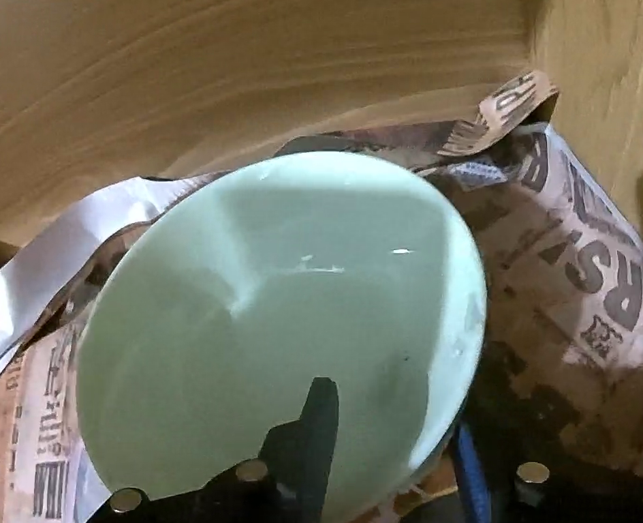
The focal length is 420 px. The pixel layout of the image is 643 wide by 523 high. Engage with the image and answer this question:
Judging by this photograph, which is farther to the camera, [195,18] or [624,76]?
[195,18]

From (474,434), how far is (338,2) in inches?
7.45

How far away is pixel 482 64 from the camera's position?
19.2 centimetres

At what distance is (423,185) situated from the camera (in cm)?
13.3

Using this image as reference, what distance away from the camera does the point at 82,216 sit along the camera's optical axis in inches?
9.90

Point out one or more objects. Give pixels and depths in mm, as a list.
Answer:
- newspapers (597, 303): 135 mm
- pale green bowl (277, 317): 175 mm

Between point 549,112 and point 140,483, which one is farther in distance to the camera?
point 549,112

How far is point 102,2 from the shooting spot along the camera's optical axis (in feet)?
0.541

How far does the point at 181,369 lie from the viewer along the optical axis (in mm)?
163

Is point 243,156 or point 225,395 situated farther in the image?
point 243,156

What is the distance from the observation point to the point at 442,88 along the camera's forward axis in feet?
0.672

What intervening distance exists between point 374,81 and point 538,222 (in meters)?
0.110

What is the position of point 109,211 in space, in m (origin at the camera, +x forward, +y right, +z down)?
(0.253, -0.142, -0.035)

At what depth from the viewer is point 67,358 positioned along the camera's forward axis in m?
0.213

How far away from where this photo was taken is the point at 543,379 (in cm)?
12.4

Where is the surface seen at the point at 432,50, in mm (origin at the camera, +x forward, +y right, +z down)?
(191, 53, -109)

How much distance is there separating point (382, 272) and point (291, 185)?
0.051 meters

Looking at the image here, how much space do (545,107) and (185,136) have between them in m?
0.192
